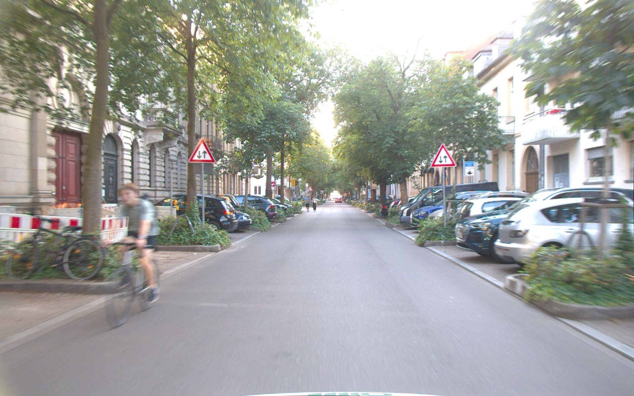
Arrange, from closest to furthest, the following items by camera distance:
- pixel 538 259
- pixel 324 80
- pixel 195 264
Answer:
1. pixel 538 259
2. pixel 195 264
3. pixel 324 80

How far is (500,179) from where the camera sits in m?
31.5

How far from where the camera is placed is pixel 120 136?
979 inches

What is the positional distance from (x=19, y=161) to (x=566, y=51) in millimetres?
15805

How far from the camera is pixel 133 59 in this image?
12482 millimetres

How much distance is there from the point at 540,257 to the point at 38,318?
7.43 m

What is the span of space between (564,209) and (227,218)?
41.2 feet

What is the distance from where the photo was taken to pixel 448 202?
18.7 metres

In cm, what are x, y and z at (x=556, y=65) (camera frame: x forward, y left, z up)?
(866, -381, 200)

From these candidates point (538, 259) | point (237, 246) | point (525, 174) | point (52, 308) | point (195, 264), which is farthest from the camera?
point (525, 174)

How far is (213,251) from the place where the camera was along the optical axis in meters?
16.0

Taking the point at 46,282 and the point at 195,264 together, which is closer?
the point at 46,282

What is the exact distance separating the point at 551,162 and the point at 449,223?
937 centimetres

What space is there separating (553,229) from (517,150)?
63.3ft

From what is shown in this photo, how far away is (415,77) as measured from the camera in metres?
28.6

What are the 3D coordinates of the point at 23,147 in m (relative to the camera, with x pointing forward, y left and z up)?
(17.10, 9.58, 1.45)

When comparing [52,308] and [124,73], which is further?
[124,73]

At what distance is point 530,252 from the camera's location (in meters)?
10.1

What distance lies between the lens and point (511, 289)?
9172 millimetres

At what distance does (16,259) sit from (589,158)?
19.7 m

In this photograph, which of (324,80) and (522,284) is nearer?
(522,284)

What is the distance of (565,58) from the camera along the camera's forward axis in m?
9.25

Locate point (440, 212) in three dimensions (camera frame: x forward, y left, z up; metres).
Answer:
(20.24, -4.48, -0.63)
